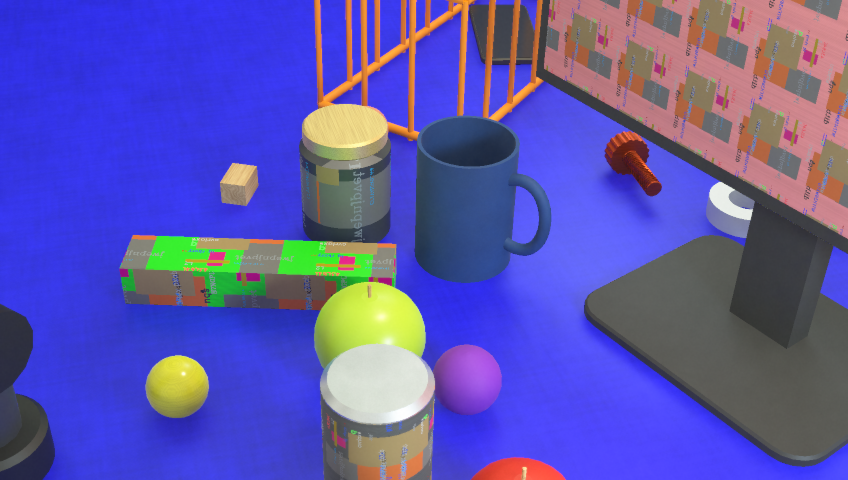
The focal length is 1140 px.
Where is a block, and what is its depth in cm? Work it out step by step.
Pixel: (239, 184)
Edge pixels: (236, 204), (241, 164)
Apparent size = √((241 - 236)² + (204 - 164)²) = 40 px
True size ≈ 3.7 cm
Depth = focal length × true size / apparent size = 1140 × 3.7 / 40 = 105.5 cm
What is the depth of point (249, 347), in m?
0.851
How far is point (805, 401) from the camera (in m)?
0.803
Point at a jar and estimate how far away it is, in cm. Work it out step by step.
Pixel: (345, 175)
Edge pixels: (345, 104), (345, 241)
Apparent size = 241 - 104 = 137 px
True size ≈ 11.3 cm
Depth = focal length × true size / apparent size = 1140 × 11.3 / 137 = 94.0 cm
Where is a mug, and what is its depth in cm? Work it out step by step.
Pixel: (471, 199)
Edge pixels: (483, 117), (483, 280)
Apparent size = 280 - 117 = 163 px
True size ≈ 13.2 cm
Depth = focal length × true size / apparent size = 1140 × 13.2 / 163 = 92.3 cm
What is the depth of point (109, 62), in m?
1.216
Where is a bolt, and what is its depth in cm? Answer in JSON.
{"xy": [632, 160], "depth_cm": 103.1}
